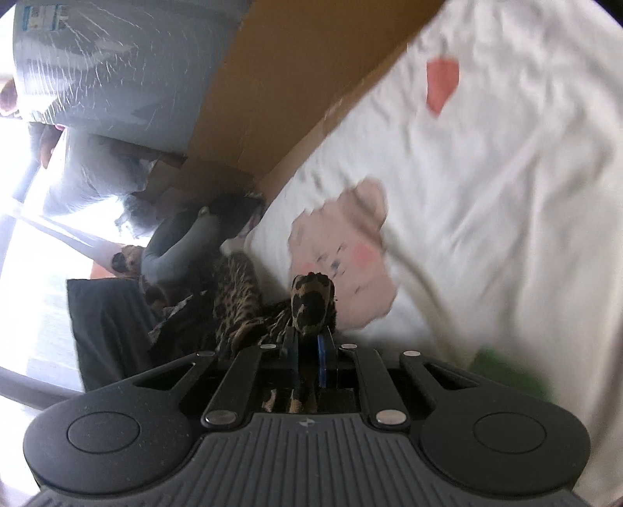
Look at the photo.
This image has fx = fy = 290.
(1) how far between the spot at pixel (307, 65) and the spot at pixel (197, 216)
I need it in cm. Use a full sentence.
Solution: A straight line from the spot at pixel (307, 65) to the spot at pixel (197, 216) would be 55.5 centimeters long.
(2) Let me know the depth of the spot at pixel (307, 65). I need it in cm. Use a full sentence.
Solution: In this image, the depth of the spot at pixel (307, 65) is roughly 39.3 centimeters.
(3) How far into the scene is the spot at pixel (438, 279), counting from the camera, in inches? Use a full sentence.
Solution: Relative to the camera, the spot at pixel (438, 279) sits at a depth of 8.5 inches.
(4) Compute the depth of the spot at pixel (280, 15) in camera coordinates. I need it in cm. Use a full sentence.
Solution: Looking through the camera, the spot at pixel (280, 15) is about 29.9 centimeters away.
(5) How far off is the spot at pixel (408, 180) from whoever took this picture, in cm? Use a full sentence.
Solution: The estimated depth of the spot at pixel (408, 180) from the camera is 26.8 centimeters.
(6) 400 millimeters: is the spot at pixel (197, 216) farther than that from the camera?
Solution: yep
